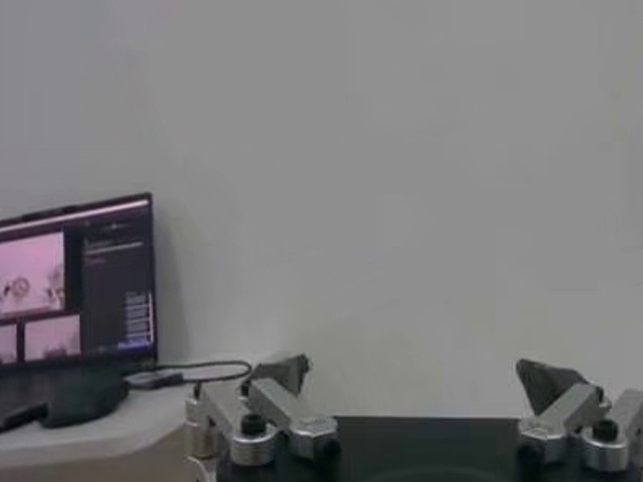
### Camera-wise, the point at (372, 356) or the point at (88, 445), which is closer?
The point at (88, 445) is the nearer one.

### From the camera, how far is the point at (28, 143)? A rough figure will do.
The depth is 0.98 meters.

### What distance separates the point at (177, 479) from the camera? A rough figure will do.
The point at (177, 479) sits about 0.85 meters away.

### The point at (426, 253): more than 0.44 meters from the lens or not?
Yep.

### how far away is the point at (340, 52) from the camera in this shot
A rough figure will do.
It's roughly 0.81 meters from the lens.

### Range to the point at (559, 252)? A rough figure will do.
Estimated at 0.69 meters.

